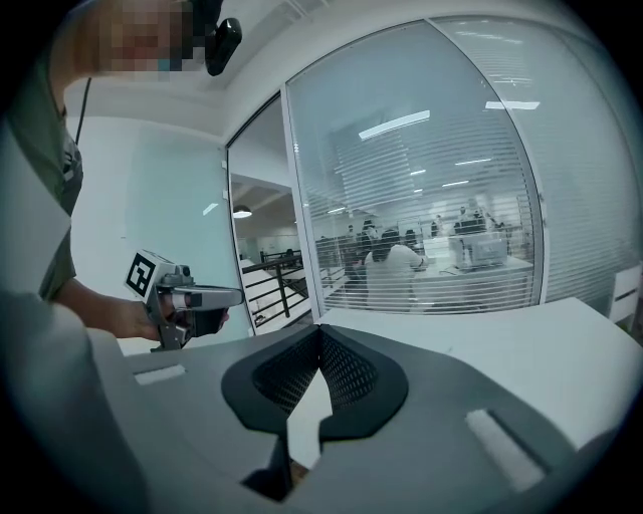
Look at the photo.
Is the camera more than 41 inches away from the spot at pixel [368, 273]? No.
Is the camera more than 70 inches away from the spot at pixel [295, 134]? No.
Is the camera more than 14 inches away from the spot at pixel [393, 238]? Yes.
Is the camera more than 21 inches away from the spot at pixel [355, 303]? Yes.
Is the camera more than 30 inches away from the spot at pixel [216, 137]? Yes.
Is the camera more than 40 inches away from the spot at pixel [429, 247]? No.
